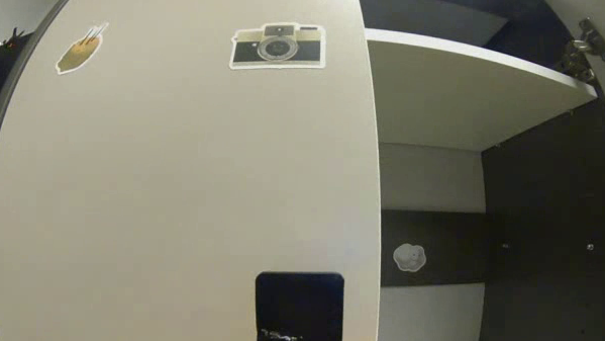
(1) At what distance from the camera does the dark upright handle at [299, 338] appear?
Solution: About 94 millimeters.
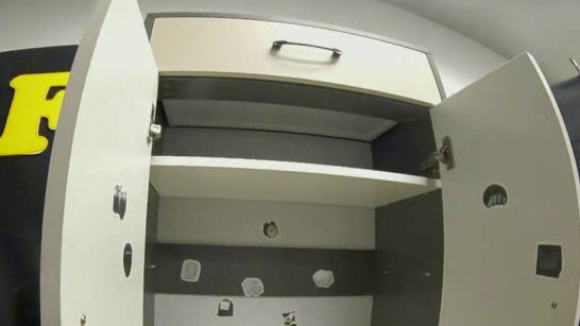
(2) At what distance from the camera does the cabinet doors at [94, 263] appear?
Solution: About 210 millimeters.
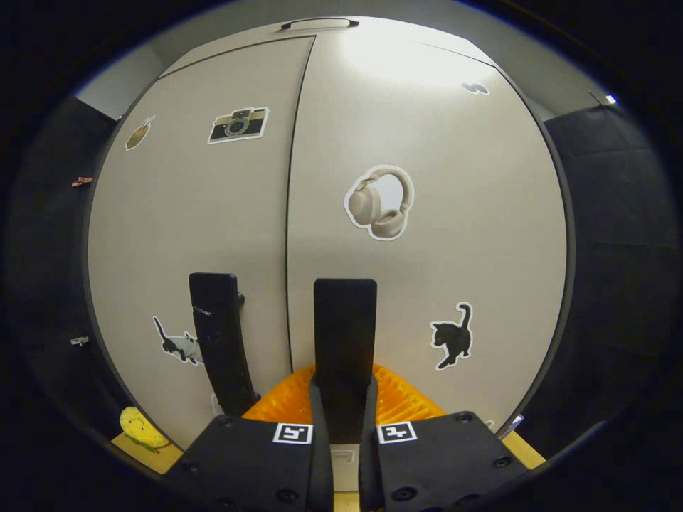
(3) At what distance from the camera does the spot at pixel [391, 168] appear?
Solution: About 139 millimeters.
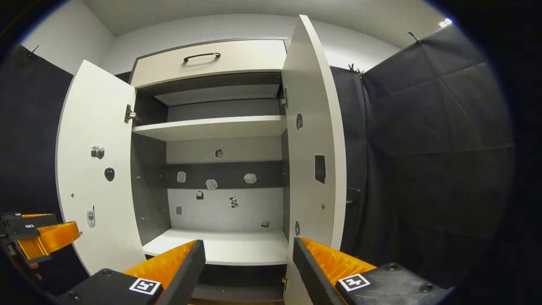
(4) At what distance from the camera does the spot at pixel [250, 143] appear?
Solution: About 750 millimeters.
